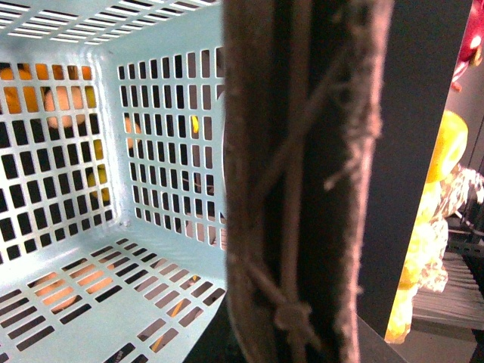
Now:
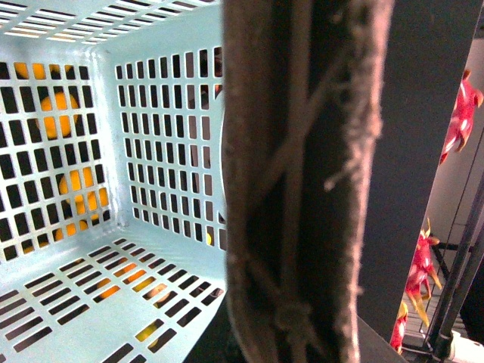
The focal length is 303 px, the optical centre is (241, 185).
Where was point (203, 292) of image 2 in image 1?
[205, 292]
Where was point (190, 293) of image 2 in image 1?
[192, 293]
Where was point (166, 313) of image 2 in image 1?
[168, 313]
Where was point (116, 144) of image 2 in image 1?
[119, 144]
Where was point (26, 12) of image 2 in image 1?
[29, 13]
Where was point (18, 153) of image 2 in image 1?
[21, 153]
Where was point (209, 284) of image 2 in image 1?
[211, 284]
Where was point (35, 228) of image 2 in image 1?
[38, 227]
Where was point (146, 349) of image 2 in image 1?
[148, 349]
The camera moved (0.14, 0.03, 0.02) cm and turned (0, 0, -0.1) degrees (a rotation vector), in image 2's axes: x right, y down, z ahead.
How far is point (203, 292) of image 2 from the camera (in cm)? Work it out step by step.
Same point in image 1: (205, 292)
Lens distortion: small
Corrected for the turn = (205, 292) rotated by (0, 0, 0.1) degrees = (205, 292)
Shift in x = 205 - 203 = 2 px, too small to triangulate
Depth by eye: about 28.3 cm
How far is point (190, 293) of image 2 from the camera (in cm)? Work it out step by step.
Same point in image 1: (192, 293)
Lens distortion: small
Corrected for the turn = (192, 293) rotated by (0, 0, 0.1) degrees = (192, 293)
Shift in x = 192 - 190 = 2 px, too small to triangulate
Depth by eye: about 28.4 cm
